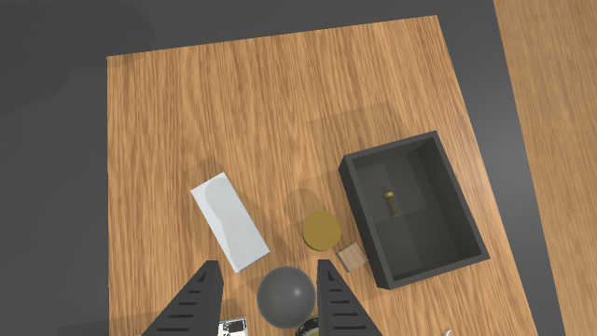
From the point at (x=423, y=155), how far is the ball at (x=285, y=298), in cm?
about 21.4 cm
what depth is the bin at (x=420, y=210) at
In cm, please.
about 38.3 cm
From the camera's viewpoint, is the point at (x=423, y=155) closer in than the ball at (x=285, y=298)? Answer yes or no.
no
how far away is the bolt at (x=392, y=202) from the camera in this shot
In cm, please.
about 37.9 cm
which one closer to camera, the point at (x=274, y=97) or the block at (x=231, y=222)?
the block at (x=231, y=222)
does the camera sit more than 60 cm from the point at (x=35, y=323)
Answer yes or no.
no
